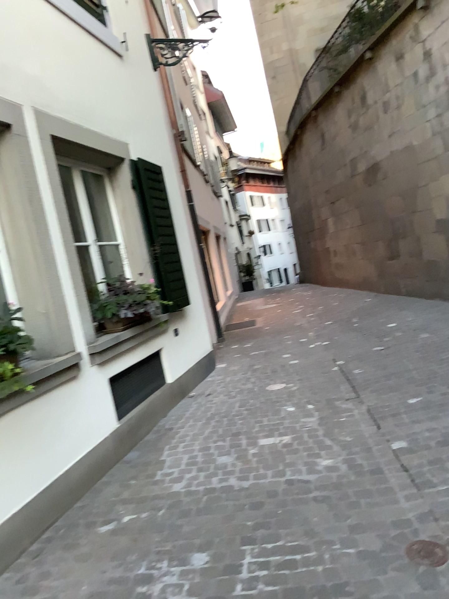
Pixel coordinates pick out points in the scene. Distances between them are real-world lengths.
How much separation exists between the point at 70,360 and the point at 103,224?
158 centimetres

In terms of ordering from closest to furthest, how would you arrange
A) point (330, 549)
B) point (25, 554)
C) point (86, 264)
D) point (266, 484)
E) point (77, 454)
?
1. point (330, 549)
2. point (25, 554)
3. point (266, 484)
4. point (77, 454)
5. point (86, 264)

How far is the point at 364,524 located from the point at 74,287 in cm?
254

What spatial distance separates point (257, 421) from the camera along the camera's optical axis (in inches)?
159

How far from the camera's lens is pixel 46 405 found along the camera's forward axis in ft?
10.0

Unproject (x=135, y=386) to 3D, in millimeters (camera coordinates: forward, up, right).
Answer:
(4355, -813, -767)

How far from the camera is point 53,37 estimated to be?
12.9 ft

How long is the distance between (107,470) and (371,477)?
5.88 feet

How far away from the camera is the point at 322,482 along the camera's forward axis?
2.86 m

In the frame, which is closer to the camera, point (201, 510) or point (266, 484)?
point (201, 510)

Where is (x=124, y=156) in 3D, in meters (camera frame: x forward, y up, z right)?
(4.88, 1.33, -0.97)

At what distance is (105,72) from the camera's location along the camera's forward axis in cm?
488

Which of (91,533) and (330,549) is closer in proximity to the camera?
(330,549)

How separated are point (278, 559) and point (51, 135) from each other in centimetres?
316

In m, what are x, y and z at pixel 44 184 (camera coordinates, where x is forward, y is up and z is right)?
(3.39, 0.74, -1.22)

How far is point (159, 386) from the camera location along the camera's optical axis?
15.6 feet

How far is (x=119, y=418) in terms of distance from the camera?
12.9 ft

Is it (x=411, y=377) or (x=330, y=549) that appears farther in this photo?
(x=411, y=377)

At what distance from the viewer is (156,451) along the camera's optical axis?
368 cm

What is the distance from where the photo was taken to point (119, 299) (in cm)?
417

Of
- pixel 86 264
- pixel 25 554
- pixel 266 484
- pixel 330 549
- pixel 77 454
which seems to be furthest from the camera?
pixel 86 264

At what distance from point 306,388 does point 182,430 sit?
4.26 feet

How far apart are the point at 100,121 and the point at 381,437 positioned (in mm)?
3527
